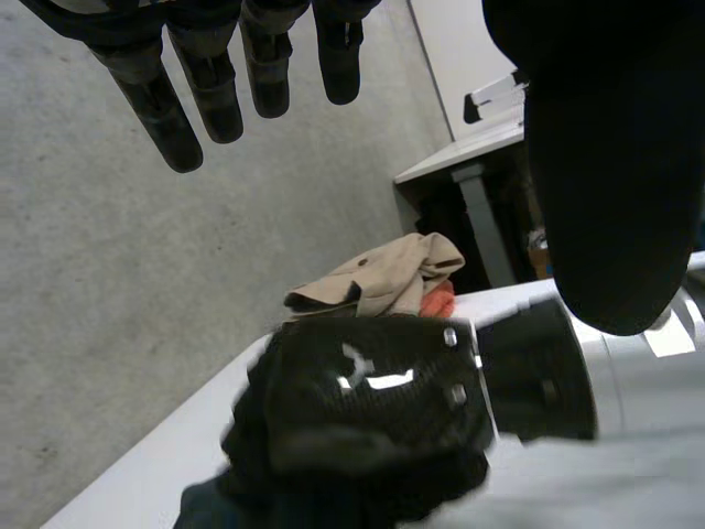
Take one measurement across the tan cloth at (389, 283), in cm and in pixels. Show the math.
True size ≈ 23.2 cm
Opposite edges: (317, 313), (461, 254)
Size in pixels = √((461 − 317)² + (313 − 254)²) = 156 px
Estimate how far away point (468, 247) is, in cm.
182.3
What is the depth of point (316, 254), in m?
1.189
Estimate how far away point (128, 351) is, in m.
0.686
